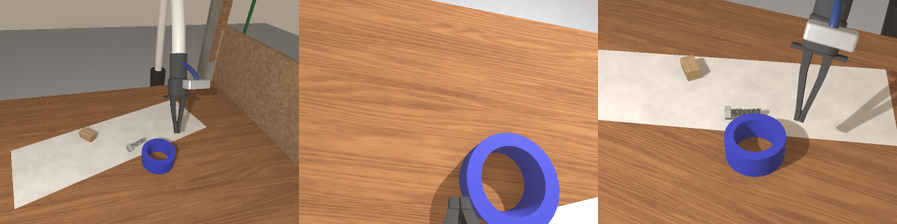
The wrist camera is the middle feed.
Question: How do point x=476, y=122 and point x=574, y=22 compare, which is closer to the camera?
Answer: point x=476, y=122

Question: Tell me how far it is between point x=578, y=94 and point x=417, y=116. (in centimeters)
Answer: 29.0

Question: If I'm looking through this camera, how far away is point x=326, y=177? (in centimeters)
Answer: 22.2

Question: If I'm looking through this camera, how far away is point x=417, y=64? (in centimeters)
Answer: 30.4

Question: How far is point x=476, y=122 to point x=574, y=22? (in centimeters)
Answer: 195.3

